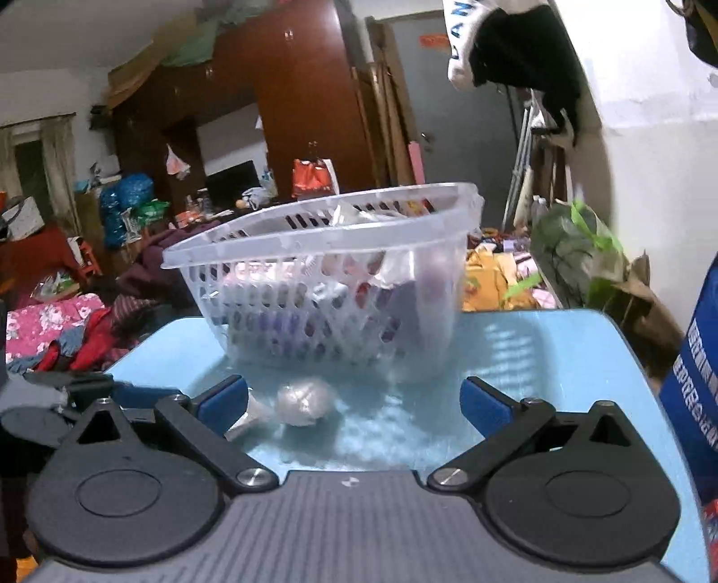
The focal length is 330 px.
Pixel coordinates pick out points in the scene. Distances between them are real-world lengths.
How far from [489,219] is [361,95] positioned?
4.457 ft

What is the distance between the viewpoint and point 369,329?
0.240 m

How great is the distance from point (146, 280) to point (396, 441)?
1045 millimetres

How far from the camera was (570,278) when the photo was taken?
808 mm

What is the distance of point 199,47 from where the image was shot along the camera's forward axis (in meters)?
2.059

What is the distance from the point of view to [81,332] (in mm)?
971

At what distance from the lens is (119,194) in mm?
2554

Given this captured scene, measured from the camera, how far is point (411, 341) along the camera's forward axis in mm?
235

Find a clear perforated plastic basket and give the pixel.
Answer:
(323, 251)

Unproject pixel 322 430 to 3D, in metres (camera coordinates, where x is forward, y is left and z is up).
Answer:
(0.229, 0.025, -0.095)

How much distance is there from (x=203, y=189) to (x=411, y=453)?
3.509m

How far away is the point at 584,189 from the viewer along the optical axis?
1.029 m

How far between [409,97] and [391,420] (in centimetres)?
262.3

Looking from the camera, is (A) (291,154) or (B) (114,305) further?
(A) (291,154)

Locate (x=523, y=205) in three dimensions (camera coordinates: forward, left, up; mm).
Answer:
(1517, -857, 485)

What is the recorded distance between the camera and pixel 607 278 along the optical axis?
65.3cm

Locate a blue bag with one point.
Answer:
(700, 359)

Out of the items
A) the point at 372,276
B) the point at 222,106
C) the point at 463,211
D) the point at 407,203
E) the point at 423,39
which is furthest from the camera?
the point at 222,106

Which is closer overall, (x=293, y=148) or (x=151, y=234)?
(x=293, y=148)

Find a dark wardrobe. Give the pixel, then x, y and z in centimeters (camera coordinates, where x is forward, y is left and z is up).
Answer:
(305, 103), at (215.3, 37.3, 145.2)
